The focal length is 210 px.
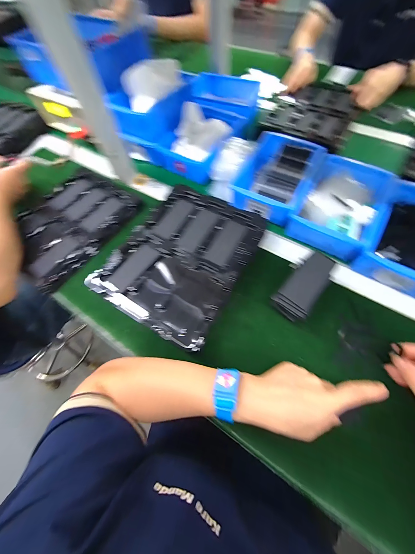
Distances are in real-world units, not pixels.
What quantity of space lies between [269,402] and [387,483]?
0.197m

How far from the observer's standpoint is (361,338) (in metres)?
0.326

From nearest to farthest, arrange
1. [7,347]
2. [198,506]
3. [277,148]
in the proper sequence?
[198,506] → [277,148] → [7,347]

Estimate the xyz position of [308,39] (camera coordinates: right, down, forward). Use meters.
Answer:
(0.363, -0.852, 0.747)

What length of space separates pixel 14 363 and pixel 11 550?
709 mm

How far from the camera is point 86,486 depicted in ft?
0.576

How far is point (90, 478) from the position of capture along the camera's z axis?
0.182 metres

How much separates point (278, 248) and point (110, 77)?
57.3 centimetres

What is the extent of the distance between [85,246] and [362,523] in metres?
0.595

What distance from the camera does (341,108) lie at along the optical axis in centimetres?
59.5

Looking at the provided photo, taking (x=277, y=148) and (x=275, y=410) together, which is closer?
(x=275, y=410)

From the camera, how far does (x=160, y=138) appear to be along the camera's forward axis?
0.501 metres

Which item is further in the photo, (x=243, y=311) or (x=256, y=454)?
(x=243, y=311)

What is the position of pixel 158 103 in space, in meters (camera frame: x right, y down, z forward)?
(-0.110, -0.388, 0.465)

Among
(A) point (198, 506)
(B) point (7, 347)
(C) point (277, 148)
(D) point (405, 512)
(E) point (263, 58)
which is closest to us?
(A) point (198, 506)

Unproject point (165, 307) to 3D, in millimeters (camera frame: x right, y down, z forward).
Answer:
(-69, 50, 346)

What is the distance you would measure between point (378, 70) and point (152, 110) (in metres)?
0.627

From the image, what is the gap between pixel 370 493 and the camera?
0.264 meters

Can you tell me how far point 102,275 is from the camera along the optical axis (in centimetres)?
36.1

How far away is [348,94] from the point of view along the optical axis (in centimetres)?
59.0

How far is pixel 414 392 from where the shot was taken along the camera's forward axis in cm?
25.7

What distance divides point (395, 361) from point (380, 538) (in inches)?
8.06

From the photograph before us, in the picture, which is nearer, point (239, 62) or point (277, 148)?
point (277, 148)
